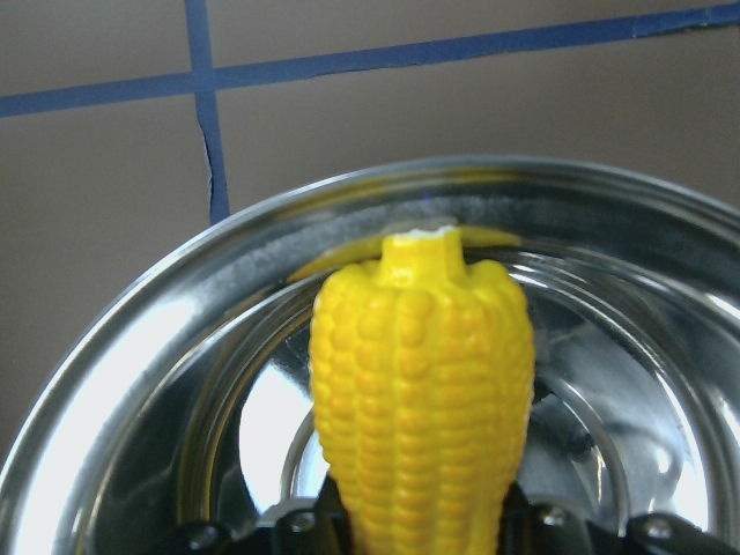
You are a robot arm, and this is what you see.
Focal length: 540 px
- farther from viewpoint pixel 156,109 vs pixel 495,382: pixel 156,109
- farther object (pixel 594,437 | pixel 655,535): pixel 594,437
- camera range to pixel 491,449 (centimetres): 11.7
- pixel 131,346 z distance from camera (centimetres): 12.9
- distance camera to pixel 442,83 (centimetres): 23.9
